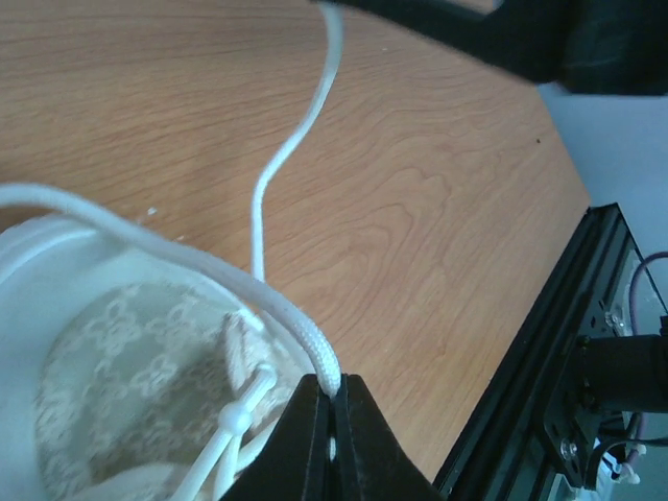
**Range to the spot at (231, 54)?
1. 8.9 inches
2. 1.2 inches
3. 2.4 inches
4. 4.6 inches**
1. 8.9 inches

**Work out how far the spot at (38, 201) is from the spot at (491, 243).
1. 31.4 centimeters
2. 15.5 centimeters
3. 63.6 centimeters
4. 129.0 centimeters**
1. 31.4 centimeters

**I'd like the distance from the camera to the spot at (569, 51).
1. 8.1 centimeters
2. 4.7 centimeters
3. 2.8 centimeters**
1. 8.1 centimeters

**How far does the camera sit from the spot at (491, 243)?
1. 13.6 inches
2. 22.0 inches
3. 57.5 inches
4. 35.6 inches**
1. 13.6 inches

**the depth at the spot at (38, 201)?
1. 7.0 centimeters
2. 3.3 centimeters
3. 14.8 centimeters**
3. 14.8 centimeters

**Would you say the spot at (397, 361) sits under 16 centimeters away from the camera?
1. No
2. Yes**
1. No

